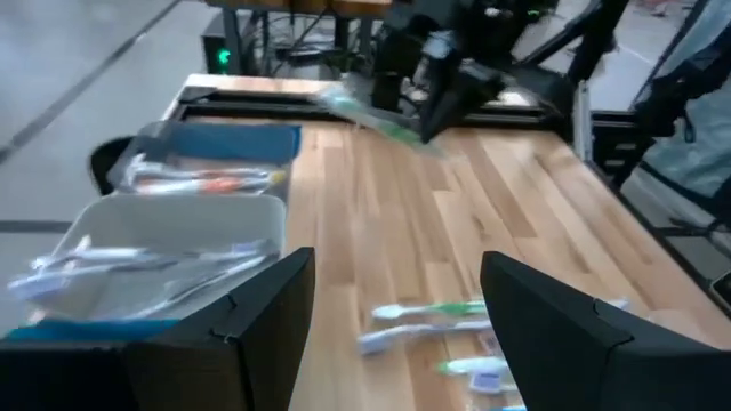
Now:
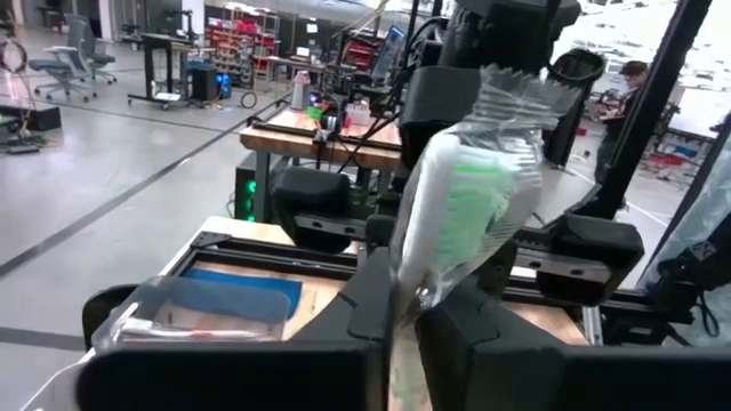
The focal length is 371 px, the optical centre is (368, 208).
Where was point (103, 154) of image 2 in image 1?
[43, 36]
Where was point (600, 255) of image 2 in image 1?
moved
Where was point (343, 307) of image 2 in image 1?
on the gripper
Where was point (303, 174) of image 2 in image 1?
moved
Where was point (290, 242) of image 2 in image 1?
[280, 91]
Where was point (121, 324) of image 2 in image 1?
[134, 167]
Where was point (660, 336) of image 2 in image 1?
[643, 149]
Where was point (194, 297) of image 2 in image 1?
[197, 145]
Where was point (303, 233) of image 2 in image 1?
moved
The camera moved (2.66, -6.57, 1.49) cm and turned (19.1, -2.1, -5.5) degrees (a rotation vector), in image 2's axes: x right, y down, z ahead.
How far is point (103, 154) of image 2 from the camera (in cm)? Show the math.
Match in image 1: (43, 36)
Lens distortion: small
With the camera's turn undone = (43, 36) rotated by (-19.1, 2.1, 5.5) degrees = (106, 148)
Shift in y = 148 - 154 = -6 px, too small to triangulate
Depth ≈ 347.3 cm
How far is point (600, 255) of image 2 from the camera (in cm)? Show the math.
Match in image 1: it moved, so can't triangulate
Depth ≈ 17.5 cm
